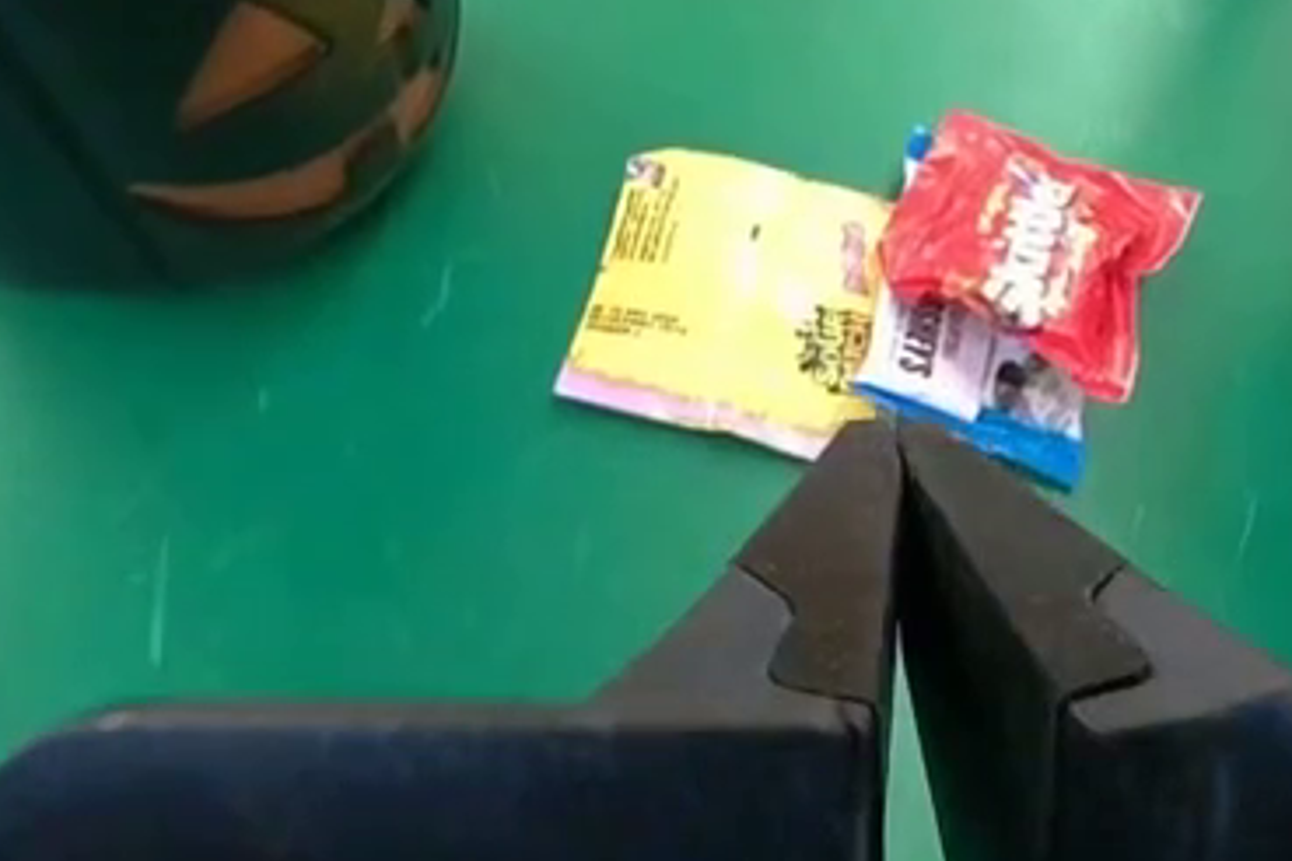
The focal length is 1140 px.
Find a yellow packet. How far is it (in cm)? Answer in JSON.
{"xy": [733, 299], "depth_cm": 28.7}
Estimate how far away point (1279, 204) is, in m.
0.335
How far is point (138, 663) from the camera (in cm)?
23.2
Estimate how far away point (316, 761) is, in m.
0.035
